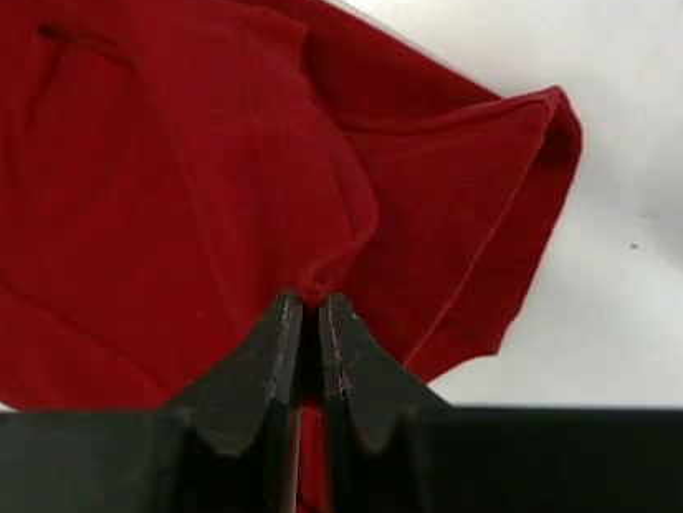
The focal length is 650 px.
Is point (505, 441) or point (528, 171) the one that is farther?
point (528, 171)

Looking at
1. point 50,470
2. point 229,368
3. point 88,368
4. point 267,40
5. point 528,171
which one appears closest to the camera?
point 50,470

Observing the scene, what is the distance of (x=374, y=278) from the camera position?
11.99 inches

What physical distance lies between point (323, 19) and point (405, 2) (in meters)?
0.038

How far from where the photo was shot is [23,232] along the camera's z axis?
0.320 meters

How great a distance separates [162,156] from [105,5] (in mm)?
72

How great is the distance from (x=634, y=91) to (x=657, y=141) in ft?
0.086

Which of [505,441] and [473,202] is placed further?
[473,202]

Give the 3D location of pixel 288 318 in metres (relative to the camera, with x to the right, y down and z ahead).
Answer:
(-0.010, 0.011, 0.123)

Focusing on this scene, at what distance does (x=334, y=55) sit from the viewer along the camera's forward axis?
11.36 inches

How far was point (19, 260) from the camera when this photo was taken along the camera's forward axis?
32.5cm

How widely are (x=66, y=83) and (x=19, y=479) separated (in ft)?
0.989

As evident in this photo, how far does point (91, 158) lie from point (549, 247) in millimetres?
227

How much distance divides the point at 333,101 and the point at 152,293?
134 millimetres

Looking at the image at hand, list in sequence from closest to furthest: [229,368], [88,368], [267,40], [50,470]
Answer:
1. [50,470]
2. [229,368]
3. [267,40]
4. [88,368]

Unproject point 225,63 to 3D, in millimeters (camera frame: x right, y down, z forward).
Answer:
(-45, -74, 246)

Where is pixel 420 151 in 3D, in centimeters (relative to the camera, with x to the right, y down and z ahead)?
(3.6, -4.7, 29.3)

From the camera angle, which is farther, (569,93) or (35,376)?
(35,376)

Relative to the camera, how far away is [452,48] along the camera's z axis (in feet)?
0.957

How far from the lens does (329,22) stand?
28.4 cm

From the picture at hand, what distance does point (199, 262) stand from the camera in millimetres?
326

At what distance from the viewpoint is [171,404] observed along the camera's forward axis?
8.4 cm

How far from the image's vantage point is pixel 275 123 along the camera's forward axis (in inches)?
9.33
